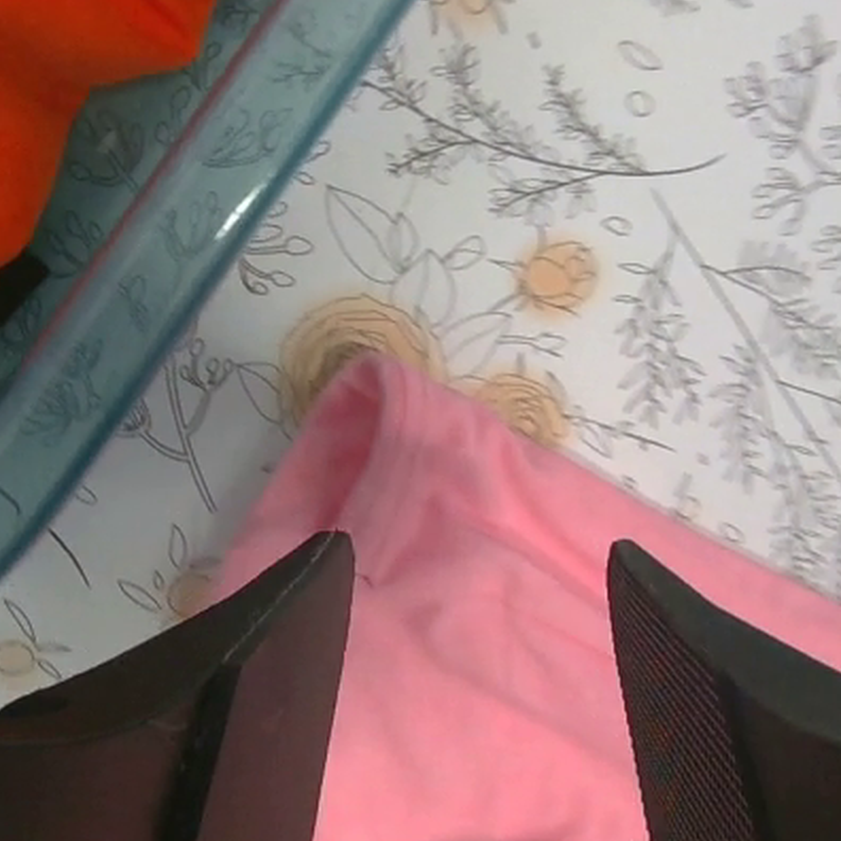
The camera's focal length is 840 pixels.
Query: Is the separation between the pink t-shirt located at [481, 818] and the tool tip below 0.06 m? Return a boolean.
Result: False
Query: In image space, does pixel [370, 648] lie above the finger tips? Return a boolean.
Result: False
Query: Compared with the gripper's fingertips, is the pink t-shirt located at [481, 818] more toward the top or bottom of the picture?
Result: Bottom
